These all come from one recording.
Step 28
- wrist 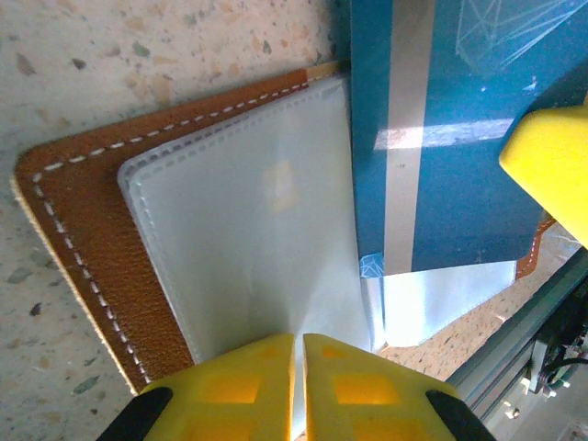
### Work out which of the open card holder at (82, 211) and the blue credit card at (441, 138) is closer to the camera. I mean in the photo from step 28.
open card holder

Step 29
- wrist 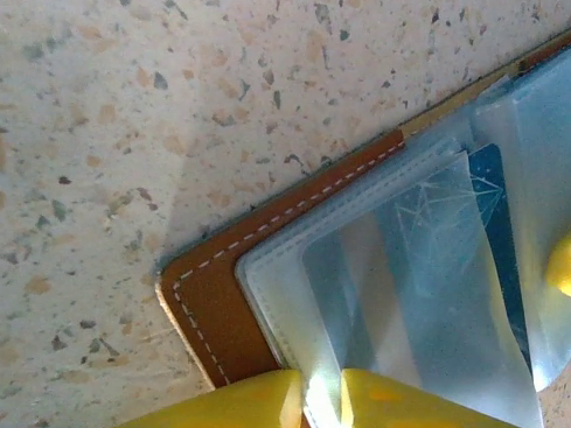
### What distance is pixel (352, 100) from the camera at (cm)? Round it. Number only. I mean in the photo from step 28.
8

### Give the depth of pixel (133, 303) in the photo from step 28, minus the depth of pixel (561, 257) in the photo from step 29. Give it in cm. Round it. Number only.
-5

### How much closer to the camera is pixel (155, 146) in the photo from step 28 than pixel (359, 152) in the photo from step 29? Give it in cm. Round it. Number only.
3

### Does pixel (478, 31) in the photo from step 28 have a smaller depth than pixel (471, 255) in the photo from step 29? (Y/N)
Y.

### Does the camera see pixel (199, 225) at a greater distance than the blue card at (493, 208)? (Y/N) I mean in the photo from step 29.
N.

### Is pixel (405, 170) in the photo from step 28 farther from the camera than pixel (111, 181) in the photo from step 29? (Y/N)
Y.

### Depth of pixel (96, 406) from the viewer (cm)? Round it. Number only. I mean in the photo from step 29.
7

